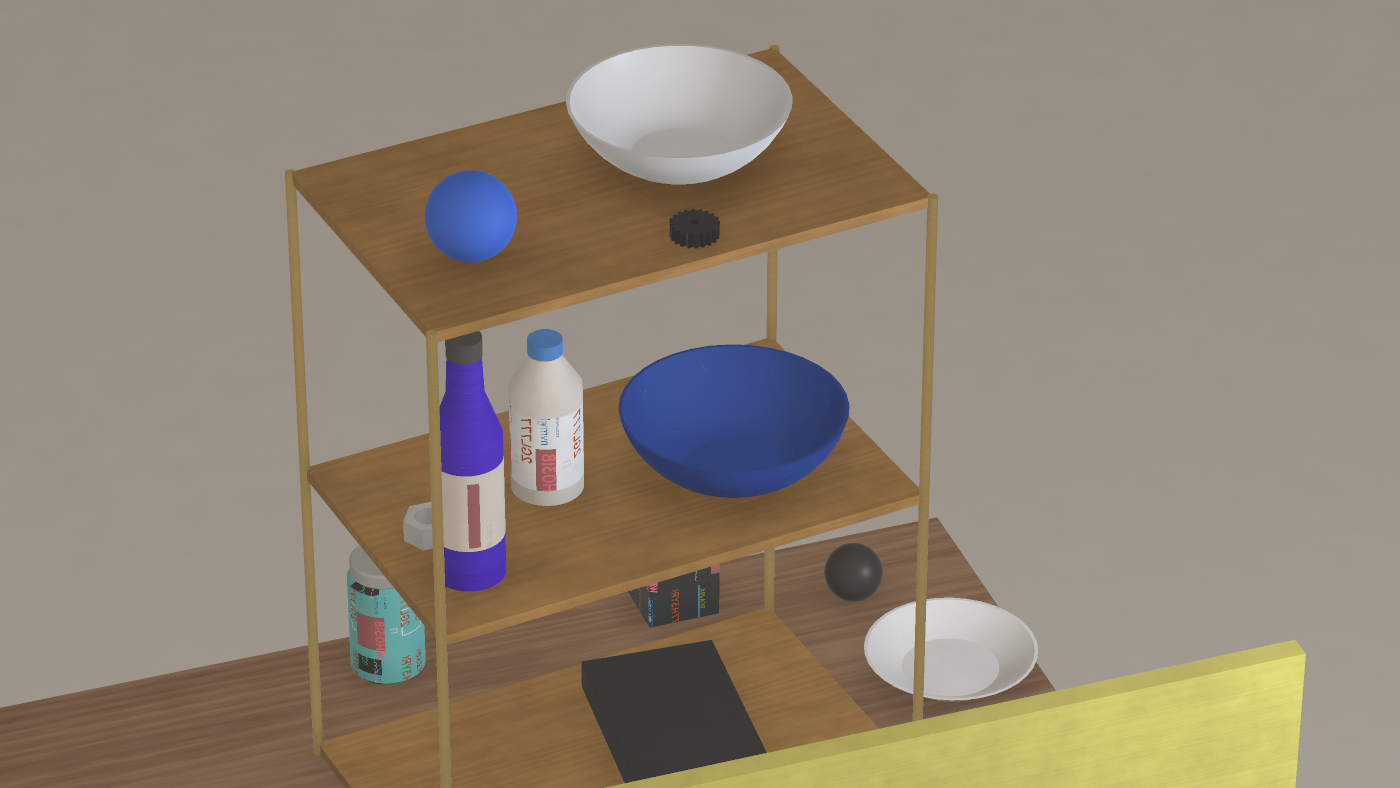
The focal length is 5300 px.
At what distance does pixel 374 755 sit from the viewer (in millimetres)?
4675

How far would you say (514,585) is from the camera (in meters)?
4.384

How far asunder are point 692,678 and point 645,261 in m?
0.594

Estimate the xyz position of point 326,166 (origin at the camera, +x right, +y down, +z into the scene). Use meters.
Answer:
(-0.308, -0.188, 4.373)

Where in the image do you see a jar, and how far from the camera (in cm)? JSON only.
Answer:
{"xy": [381, 626], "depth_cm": 473.6}

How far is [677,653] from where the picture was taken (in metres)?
4.752

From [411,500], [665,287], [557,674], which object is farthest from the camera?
[665,287]

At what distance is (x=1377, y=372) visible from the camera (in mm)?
6855

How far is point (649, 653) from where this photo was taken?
4.752 meters

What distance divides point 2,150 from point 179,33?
39.3cm

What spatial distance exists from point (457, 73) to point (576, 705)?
2868 millimetres

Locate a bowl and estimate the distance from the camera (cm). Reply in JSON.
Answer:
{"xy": [679, 111], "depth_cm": 442.8}

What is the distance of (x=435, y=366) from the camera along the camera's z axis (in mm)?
4174

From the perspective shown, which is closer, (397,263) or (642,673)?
(397,263)

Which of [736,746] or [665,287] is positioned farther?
[665,287]

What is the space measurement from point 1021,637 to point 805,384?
393mm

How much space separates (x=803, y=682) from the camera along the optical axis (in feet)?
15.636

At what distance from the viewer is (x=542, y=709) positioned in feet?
15.525

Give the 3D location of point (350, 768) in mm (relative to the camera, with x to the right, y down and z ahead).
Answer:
(-307, 329, 4660)
